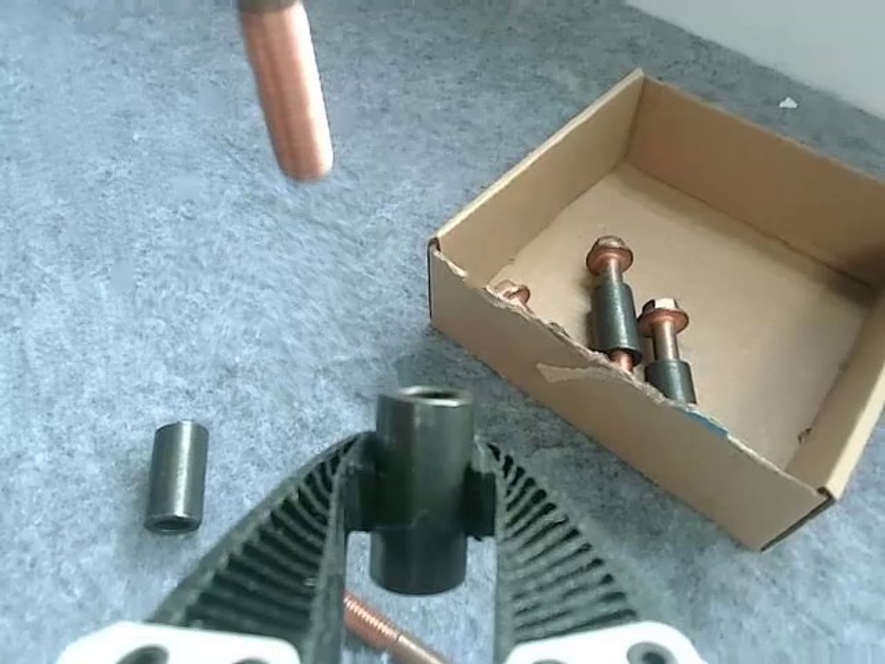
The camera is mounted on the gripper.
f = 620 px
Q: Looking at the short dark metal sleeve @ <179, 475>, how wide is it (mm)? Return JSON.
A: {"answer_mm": 18}
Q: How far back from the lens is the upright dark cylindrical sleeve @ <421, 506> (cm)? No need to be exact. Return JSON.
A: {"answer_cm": 11}
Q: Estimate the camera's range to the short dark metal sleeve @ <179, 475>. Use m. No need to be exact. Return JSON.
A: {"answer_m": 0.21}
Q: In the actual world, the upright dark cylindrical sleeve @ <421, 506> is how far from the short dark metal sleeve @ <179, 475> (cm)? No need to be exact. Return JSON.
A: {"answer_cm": 13}
